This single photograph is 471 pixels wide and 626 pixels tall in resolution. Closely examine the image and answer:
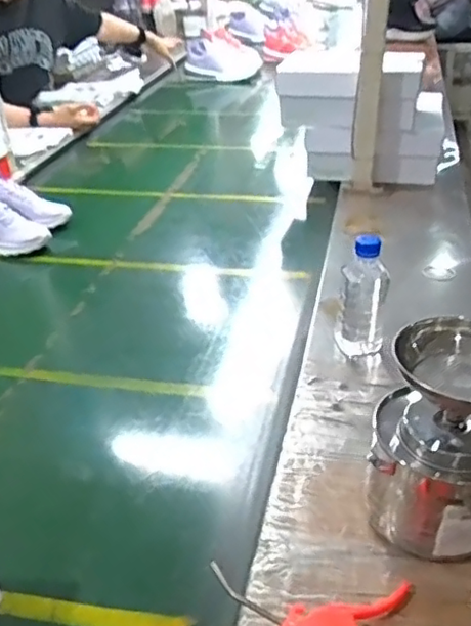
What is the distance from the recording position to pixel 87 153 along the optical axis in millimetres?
2030

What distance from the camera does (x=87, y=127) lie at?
2.066 m

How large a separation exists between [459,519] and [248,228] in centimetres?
97.9

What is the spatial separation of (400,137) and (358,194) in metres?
0.153

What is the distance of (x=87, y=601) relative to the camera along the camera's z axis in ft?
1.880

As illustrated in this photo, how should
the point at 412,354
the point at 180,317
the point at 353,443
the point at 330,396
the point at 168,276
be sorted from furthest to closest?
the point at 168,276, the point at 180,317, the point at 330,396, the point at 353,443, the point at 412,354

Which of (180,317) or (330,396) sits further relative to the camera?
(180,317)

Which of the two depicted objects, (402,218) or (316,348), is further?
(402,218)

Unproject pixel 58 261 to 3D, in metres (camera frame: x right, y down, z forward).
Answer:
(-0.350, -0.098, 1.263)

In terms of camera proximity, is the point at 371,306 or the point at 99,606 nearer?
the point at 99,606

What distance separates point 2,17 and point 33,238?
1106 millimetres

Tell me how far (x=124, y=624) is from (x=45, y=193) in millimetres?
1164

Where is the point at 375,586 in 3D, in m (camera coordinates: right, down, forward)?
(0.133, 0.259, 0.556)

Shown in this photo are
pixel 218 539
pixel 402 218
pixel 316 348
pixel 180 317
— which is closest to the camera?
pixel 218 539

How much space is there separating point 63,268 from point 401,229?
74.1cm

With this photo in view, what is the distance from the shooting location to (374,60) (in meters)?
1.329

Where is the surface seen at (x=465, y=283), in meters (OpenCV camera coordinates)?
(0.414, -0.050, 1.124)

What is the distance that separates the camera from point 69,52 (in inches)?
98.48

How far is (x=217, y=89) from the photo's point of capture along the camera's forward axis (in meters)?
2.667

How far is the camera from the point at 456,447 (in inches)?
21.14

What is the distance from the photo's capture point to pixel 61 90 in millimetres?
2481

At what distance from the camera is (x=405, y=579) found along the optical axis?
555 millimetres

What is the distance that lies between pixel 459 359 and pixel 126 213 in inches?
45.19
